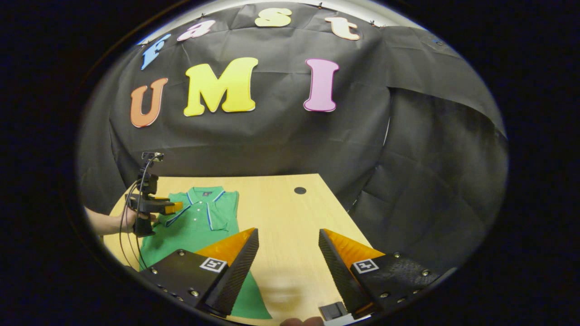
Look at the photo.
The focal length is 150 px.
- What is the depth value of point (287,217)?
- about 454 mm
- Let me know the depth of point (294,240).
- about 365 mm
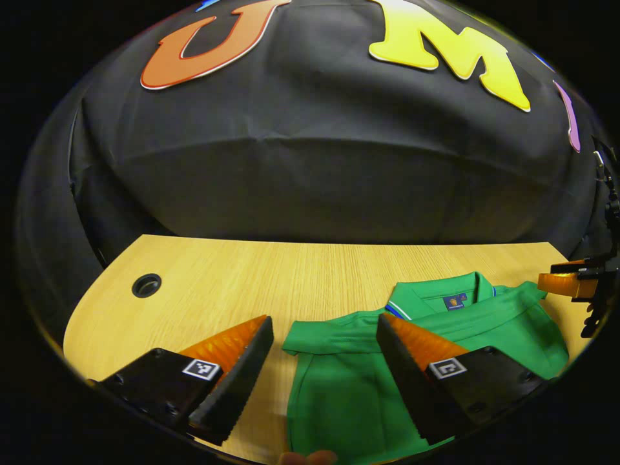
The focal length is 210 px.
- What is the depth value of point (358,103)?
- about 225 mm
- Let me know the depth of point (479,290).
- about 197 mm
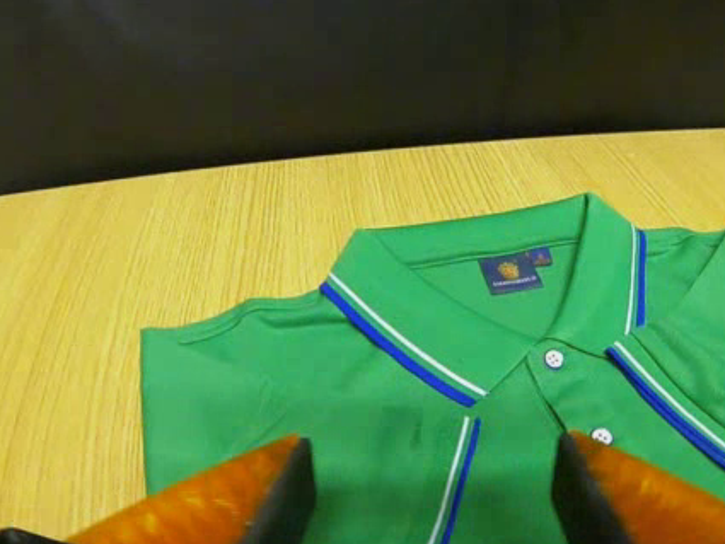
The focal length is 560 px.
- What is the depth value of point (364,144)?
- about 386 mm
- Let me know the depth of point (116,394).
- about 224 mm
